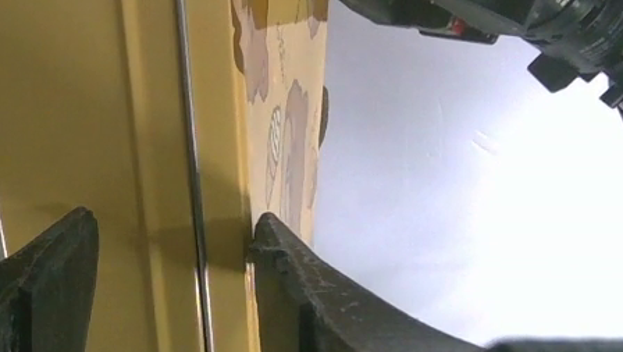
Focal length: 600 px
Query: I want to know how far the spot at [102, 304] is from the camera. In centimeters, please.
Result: It's about 15.5 cm away.
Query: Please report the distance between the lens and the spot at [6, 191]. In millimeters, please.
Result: Roughly 146 mm from the viewpoint.
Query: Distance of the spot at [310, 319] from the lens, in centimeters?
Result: Somewhere near 8.4 cm.
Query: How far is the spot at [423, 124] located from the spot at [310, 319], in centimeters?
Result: It's about 65.7 cm.
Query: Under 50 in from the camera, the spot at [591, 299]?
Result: yes
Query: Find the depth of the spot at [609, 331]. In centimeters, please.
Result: I'd say 77.8 cm.
